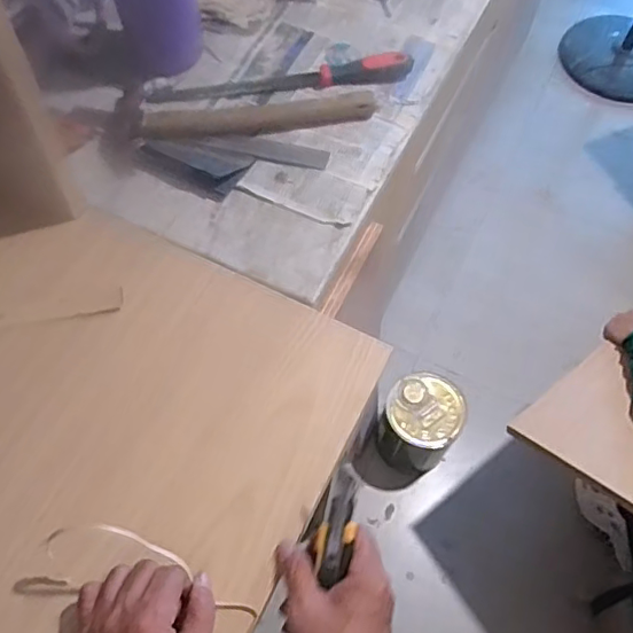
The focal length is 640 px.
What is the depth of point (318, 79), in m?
0.730
